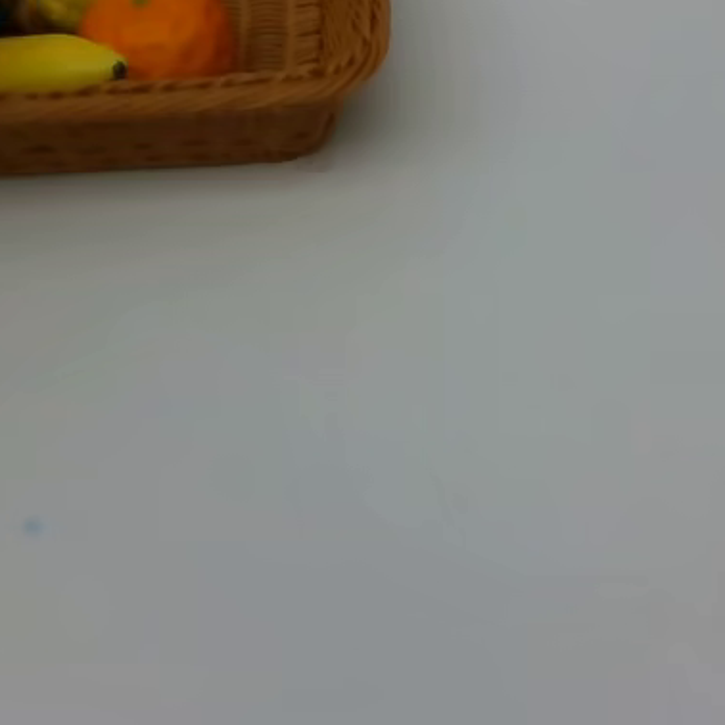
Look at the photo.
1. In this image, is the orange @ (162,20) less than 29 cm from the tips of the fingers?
No
